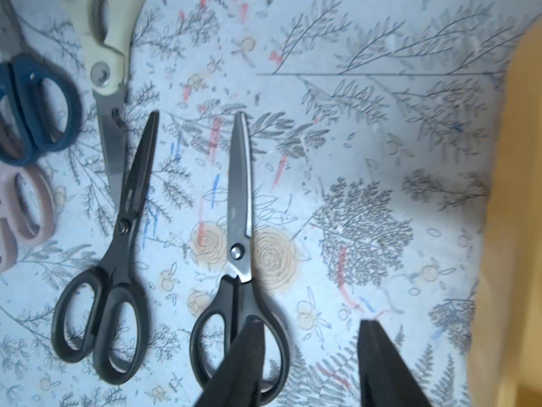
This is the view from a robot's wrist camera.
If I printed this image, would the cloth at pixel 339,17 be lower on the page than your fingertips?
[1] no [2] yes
[1]
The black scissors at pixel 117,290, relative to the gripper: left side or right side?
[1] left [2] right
[1]
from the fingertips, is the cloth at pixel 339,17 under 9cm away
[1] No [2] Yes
[1]
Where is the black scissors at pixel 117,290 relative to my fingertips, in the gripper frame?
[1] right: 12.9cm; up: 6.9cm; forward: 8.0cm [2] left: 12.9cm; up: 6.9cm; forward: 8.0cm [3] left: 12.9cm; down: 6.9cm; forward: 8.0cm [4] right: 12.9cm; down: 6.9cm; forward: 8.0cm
[3]
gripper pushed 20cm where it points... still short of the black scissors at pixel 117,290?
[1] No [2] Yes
[1]
